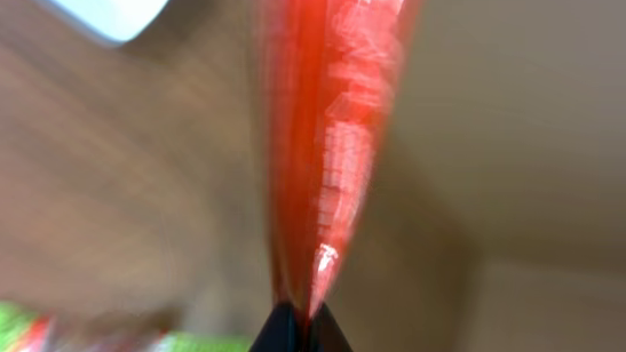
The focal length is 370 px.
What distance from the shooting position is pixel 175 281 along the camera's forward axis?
0.29 metres

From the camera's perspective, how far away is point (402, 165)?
541 millimetres

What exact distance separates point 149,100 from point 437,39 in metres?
0.29

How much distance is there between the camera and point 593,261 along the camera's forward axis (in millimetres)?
637

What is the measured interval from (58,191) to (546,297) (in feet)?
2.49

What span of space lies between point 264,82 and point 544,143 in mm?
354

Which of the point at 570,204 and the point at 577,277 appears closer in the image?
the point at 570,204

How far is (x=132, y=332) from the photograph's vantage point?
0.862 feet

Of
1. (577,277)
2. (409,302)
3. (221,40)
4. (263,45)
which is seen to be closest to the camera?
(221,40)

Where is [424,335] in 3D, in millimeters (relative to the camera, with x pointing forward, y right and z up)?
(561, 168, -242)

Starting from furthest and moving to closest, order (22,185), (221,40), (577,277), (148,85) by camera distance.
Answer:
(577,277) > (221,40) > (148,85) > (22,185)

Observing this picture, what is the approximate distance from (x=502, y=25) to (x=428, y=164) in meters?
0.26

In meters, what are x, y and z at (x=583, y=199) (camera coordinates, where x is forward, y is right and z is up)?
(0.525, 0.377, -0.033)

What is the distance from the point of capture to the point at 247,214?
34.4 centimetres

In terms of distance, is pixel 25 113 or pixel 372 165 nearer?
pixel 25 113

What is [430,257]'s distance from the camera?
0.59 metres

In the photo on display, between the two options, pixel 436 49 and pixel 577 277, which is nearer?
pixel 436 49

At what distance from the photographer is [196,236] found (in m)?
0.31

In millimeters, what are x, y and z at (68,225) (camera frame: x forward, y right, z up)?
(240, -163, -33)

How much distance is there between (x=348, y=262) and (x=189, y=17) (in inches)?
12.13

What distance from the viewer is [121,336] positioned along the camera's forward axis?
0.835 feet

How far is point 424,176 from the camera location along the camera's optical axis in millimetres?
584

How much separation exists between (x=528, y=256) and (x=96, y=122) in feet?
2.42
